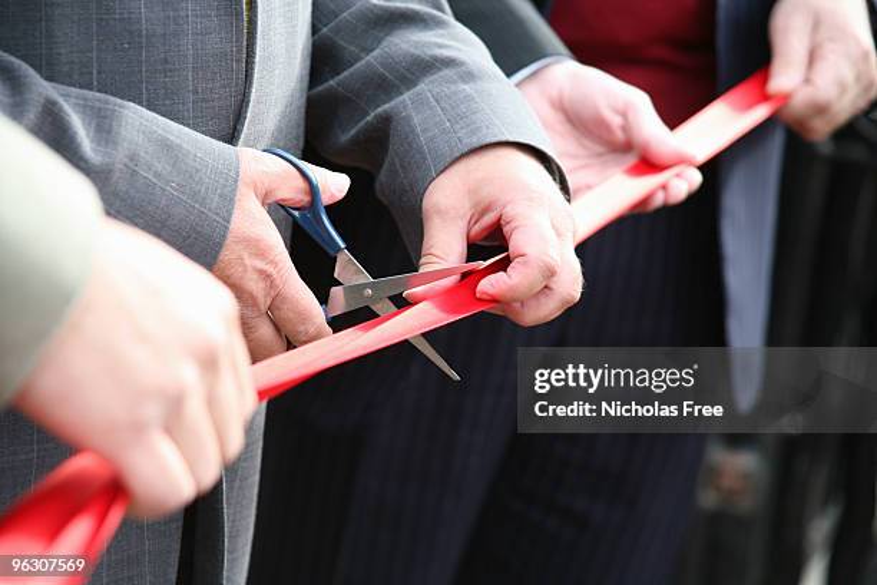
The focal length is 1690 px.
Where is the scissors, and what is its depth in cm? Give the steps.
Location: (354, 271)
Opposite edges: (265, 151), (457, 380)
Apparent size = √((457 - 265)² + (380 - 151)²) = 299 px
Physical size ≈ 19.3 cm
Depth = focal length × physical size / apparent size = 1690 × 19.3 / 299 = 109.1 cm
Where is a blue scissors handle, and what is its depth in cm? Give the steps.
Location: (311, 211)
Opposite edges: (278, 148), (334, 255)
Apparent size = √((334 - 278)² + (255 - 148)²) = 121 px
Physical size ≈ 7.8 cm
Depth = focal length × physical size / apparent size = 1690 × 7.8 / 121 = 108.9 cm
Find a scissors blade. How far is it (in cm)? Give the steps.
Location: (387, 287)
Opposite edges: (326, 304), (483, 263)
Apparent size = √((483 - 326)² + (304 - 263)²) = 162 px
Physical size ≈ 10.5 cm
Depth = focal length × physical size / apparent size = 1690 × 10.5 / 162 = 109.5 cm
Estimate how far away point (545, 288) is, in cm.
112.3
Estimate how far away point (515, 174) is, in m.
1.134
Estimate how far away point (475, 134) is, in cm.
113.8
